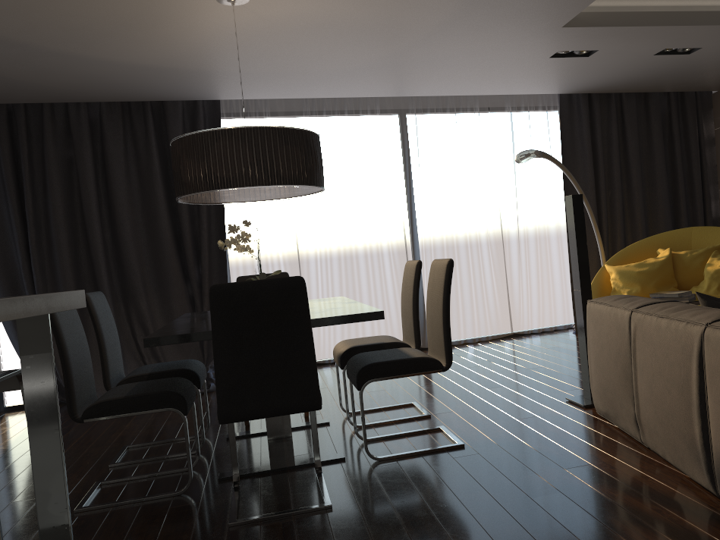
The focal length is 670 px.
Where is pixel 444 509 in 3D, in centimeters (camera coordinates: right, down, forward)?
(33, 94, 261)

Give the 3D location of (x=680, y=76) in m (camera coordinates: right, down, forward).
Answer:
(3.16, -1.92, 6.30)

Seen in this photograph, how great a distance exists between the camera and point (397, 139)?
22.3ft

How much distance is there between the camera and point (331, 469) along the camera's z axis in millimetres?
3298

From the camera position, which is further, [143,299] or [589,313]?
[143,299]

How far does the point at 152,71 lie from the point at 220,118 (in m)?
1.20

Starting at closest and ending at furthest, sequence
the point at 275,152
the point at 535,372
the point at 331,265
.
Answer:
the point at 275,152 → the point at 535,372 → the point at 331,265

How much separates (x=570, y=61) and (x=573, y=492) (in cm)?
404

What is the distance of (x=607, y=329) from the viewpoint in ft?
10.7

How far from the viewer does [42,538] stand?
1.58 meters

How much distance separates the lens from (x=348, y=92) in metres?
5.99

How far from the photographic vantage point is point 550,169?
7162mm

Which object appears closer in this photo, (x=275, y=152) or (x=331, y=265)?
(x=275, y=152)

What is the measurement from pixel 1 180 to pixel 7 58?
5.50ft

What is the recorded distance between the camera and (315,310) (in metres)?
3.54

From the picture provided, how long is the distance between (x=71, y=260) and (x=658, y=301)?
474cm

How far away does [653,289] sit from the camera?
5.27 metres

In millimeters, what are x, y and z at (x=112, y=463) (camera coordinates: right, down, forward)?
(-1352, 1065, 3839)

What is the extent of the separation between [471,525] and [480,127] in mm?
5241

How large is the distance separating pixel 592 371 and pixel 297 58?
3.03 meters

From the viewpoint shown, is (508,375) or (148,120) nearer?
(508,375)

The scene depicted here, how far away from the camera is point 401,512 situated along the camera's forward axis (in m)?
2.63

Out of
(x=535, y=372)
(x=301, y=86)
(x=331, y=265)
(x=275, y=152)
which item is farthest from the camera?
(x=331, y=265)
